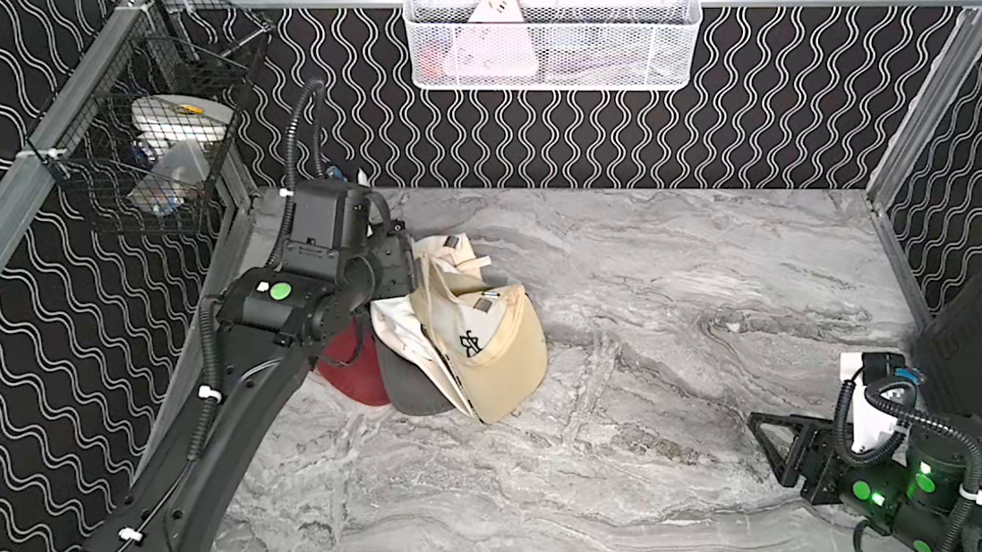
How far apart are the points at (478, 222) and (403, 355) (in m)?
0.381
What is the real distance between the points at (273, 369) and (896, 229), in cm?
115.6
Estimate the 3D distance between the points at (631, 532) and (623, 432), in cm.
13.6
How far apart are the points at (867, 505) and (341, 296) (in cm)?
47.9
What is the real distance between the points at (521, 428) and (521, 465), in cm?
5.5
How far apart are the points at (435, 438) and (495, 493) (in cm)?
11.5
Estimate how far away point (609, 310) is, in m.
1.068
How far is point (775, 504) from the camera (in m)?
0.877
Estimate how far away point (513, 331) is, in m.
0.957
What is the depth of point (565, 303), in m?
1.079
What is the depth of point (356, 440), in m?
0.934
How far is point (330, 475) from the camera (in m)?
0.901
